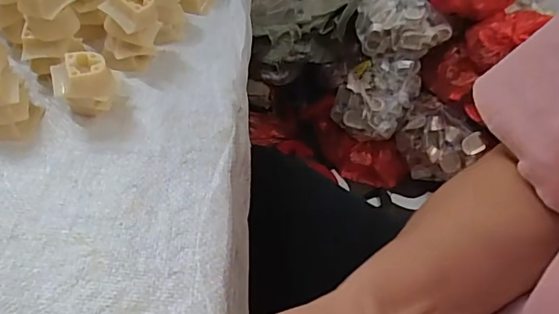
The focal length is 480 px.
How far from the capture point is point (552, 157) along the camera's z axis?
28.5 centimetres

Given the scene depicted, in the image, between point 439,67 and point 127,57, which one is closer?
point 127,57

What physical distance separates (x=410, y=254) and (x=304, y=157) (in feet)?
3.482

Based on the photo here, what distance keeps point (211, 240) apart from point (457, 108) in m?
1.011

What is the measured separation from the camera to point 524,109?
0.304 metres

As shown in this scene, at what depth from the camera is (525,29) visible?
112.9cm

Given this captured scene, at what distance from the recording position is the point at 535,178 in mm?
299

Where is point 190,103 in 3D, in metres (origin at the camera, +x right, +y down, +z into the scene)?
(-0.076, -0.044, 0.393)

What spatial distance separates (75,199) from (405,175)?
3.634ft

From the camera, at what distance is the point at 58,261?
0.287 m

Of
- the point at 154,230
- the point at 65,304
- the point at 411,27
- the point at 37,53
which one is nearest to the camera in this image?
the point at 65,304

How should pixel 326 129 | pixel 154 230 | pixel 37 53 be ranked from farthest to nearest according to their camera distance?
1. pixel 326 129
2. pixel 37 53
3. pixel 154 230

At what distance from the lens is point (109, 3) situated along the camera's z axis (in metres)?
0.387

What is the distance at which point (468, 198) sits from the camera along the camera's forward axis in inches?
12.43

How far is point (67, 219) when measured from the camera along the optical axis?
12.09 inches

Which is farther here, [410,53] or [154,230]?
[410,53]

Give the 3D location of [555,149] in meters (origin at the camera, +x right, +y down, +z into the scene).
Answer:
(0.145, -0.004, 0.283)

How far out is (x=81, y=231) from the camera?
30.3 centimetres

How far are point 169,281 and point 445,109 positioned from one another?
105.6 centimetres

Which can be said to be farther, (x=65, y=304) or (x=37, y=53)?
(x=37, y=53)

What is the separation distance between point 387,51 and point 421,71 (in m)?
0.118

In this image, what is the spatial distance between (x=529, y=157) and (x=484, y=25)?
3.063 ft

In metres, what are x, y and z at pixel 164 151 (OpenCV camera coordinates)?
(-0.089, -0.004, 0.355)
